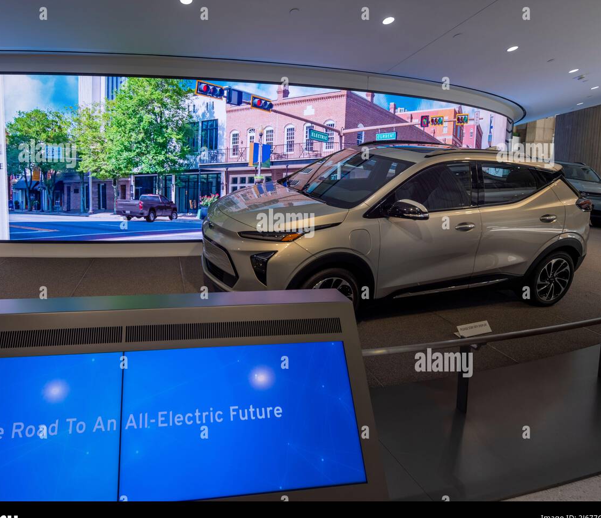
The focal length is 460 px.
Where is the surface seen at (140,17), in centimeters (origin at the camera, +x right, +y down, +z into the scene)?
(-184, -277, 516)

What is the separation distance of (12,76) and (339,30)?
17.0 feet

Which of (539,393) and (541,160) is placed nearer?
(539,393)

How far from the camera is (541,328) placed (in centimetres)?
282

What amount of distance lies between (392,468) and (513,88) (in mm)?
8865

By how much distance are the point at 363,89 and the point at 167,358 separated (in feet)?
25.4

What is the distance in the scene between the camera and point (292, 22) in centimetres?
536

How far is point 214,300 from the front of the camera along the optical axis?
1.46m

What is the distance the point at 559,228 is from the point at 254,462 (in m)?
5.07

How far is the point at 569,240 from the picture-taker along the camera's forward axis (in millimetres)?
5283

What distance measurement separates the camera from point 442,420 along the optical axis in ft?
9.57

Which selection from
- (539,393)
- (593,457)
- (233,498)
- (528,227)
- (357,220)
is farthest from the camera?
(528,227)

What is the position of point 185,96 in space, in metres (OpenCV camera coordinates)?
(-1.94, -2.74, 7.66)

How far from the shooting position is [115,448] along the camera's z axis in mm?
1212

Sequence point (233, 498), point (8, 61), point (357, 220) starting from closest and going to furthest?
point (233, 498), point (357, 220), point (8, 61)

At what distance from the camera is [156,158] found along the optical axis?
7991mm

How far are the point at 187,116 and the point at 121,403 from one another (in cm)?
738

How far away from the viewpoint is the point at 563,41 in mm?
6309

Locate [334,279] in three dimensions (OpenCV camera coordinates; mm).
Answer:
(307, 187, 4264)

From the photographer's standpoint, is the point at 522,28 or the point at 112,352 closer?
the point at 112,352

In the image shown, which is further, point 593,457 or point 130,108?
point 130,108

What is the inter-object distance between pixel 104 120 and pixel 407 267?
228 inches

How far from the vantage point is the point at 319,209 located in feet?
14.0
